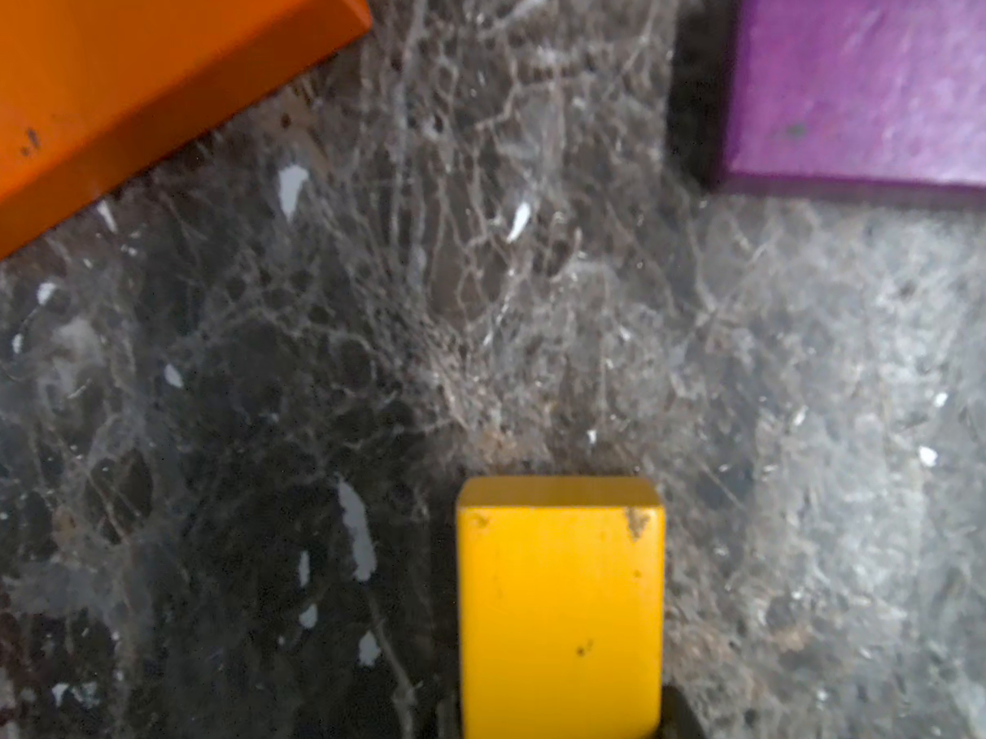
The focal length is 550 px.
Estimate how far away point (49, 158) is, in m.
0.084
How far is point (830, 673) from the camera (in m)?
0.093
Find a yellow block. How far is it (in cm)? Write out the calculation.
Pixel: (557, 538)
Edge pixels: (462, 691), (660, 691)
Apparent span = 660 − 462 = 198 px
Real span ≈ 2.9 cm
Distance = focal length × real span ÷ apparent span = 550 × 2.9 ÷ 198 = 8.1 cm
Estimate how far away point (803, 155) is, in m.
0.068
